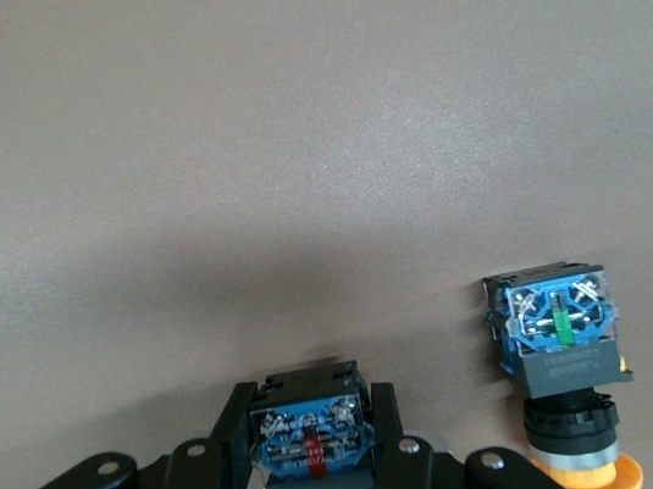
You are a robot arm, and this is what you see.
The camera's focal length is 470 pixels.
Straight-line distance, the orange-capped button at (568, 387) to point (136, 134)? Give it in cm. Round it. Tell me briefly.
The Euclidean distance from the orange-capped button at (568, 387) to point (136, 134) measures 17 cm.
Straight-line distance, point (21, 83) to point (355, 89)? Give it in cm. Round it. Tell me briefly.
The Euclidean distance from point (21, 83) to point (355, 89) measures 12 cm.
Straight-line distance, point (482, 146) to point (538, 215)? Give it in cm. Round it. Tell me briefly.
The Euclidean distance from point (482, 146) to point (538, 215) measures 3 cm.
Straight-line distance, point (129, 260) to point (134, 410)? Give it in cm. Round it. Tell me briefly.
The Euclidean distance from point (129, 260) to point (134, 410) measures 6 cm.
